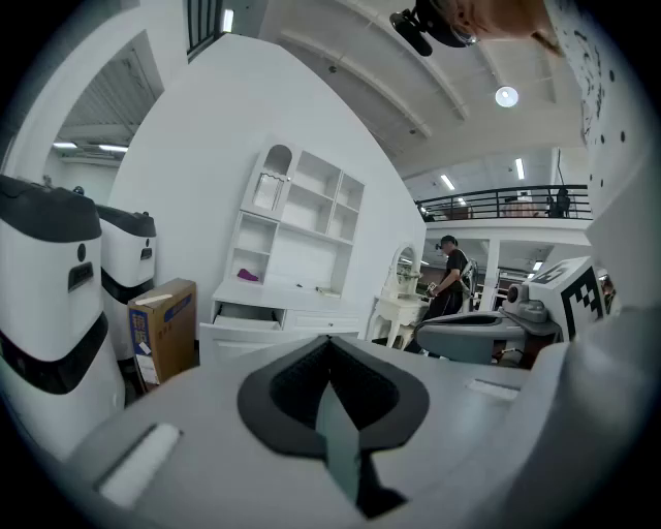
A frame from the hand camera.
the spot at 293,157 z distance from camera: 1.059 m.
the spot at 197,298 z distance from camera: 1.028 m.
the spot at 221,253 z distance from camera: 1.095 m.
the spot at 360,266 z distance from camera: 1.780 m.
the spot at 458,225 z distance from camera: 2.985 m.
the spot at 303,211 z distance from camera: 1.395 m.
